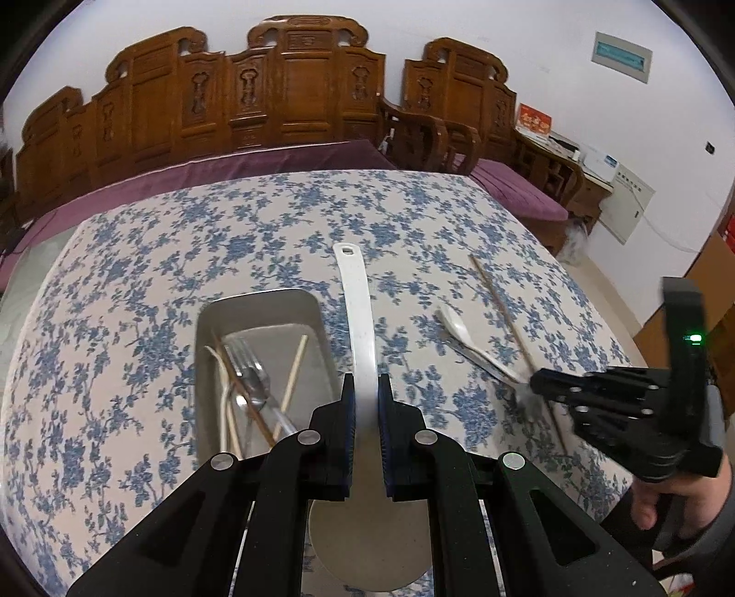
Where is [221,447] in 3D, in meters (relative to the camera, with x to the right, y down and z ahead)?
(-0.129, 0.120, 0.205)

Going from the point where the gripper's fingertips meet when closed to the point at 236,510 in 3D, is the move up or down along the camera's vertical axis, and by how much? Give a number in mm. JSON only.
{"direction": "down", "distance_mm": 17}

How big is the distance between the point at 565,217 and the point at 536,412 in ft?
3.710

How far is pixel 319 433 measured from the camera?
82 millimetres

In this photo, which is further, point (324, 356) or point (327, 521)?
point (324, 356)

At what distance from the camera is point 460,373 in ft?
0.979

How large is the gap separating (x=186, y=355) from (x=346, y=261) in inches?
9.23

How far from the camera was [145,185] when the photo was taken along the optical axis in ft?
2.465

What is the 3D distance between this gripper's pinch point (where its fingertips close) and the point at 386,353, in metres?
0.175

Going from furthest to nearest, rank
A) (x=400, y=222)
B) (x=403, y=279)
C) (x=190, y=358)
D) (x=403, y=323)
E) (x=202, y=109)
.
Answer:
1. (x=202, y=109)
2. (x=400, y=222)
3. (x=403, y=279)
4. (x=403, y=323)
5. (x=190, y=358)

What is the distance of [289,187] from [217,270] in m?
0.269

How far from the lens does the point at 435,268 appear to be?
1.346 feet

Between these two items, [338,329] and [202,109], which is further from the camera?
[202,109]

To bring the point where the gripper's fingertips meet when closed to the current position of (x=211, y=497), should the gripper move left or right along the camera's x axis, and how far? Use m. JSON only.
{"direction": "left", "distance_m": 0.038}

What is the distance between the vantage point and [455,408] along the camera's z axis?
27.0cm

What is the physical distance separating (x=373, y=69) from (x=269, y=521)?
143.1cm

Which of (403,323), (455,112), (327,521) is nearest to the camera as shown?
(327,521)

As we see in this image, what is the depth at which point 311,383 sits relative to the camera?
0.268 meters

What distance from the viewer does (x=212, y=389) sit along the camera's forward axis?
0.238 metres

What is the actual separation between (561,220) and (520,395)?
1.106 meters

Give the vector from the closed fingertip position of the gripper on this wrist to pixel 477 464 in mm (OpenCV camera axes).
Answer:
(32, 9, -61)

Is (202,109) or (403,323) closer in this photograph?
(403,323)

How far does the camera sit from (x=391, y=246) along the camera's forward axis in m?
0.431

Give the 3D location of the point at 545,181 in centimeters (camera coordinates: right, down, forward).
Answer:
(90.8, -66.7, 111.5)

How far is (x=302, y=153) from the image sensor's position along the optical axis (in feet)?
3.138

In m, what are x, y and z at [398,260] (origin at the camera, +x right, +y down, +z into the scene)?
(0.046, -0.077, 0.411)

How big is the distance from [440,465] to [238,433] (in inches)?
8.66
